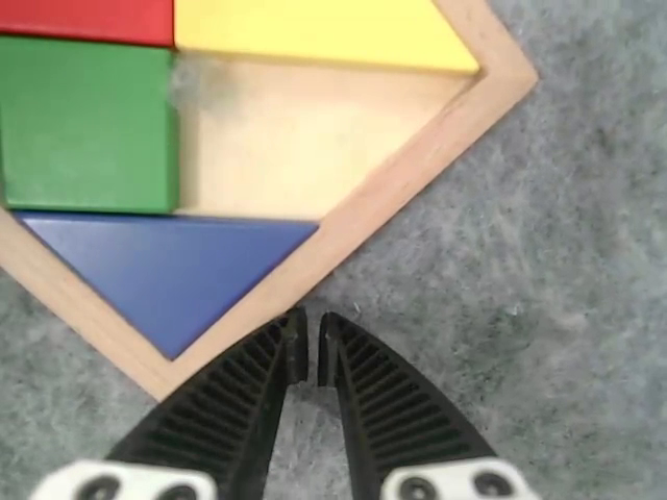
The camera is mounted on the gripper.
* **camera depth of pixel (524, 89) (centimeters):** 11.6
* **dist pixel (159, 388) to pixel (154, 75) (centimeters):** 7.3
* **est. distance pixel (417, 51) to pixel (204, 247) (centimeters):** 6.8
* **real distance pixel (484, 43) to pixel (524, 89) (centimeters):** 1.5
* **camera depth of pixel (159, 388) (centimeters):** 11.6
